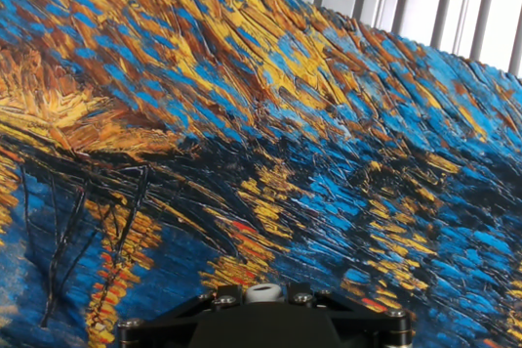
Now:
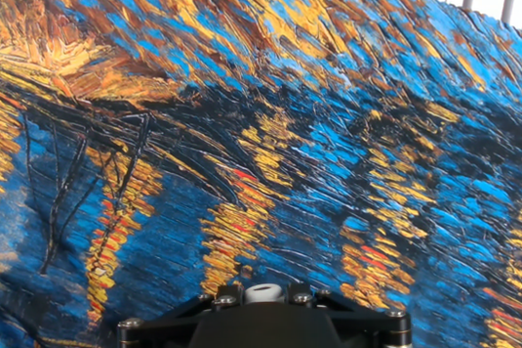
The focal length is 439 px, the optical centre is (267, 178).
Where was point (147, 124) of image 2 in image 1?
[146, 176]
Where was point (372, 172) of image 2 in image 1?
[372, 224]
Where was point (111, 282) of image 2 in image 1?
[111, 337]
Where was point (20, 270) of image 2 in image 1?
[21, 323]
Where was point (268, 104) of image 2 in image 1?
[268, 155]
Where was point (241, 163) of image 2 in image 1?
[240, 215]
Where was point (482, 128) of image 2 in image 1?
[483, 179]
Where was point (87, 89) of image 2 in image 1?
[85, 141]
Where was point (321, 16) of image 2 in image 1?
[320, 67]
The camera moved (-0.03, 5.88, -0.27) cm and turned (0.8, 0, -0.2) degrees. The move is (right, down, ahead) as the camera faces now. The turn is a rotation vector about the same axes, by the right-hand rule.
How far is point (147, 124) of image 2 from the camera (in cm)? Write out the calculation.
Match in image 1: (146, 176)
Lens distortion: small
Without the rotation = (146, 176) rotated by (-0.8, 0, 0.2) degrees = (146, 182)
Shift in y = 182 − 124 = 58 px
Pixels from centre = 182 − 178 = 4 px
Depth = (focal length × move down − pixels from centre × move ahead) ÷ shift = (439 × 5.88 − 4 × (-0.27)) ÷ 58 = (2581.32 − (-1.08)) ÷ 58 = 2582.4 ÷ 58 = 44.5 cm
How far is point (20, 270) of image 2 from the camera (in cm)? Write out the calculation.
Match in image 1: (21, 323)
Lens distortion: small
Without the rotation = (21, 323) rotated by (-0.8, 0, 0.2) degrees = (19, 329)
Shift in y = 329 − 270 = 59 px
Pixels from centre = 329 − 178 = 151 px
Depth = (focal length × move down − pixels from centre × move ahead) ÷ shift = (439 × 5.88 − 151 × (-0.27)) ÷ 59 = (2581.32 − (-40.77)) ÷ 59 = 2622.09 ÷ 59 = 44.4 cm
